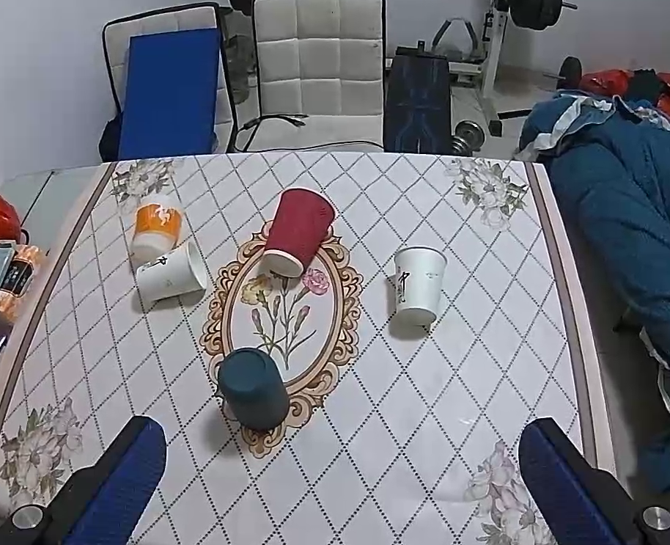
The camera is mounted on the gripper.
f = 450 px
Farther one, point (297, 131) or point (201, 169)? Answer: point (297, 131)
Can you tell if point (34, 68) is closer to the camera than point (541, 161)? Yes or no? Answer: yes
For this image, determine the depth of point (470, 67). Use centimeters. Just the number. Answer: 224.4
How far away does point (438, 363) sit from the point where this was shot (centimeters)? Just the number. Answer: 57.7
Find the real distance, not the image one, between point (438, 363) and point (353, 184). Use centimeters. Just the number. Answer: 36.0
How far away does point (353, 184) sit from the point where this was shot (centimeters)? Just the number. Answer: 78.7
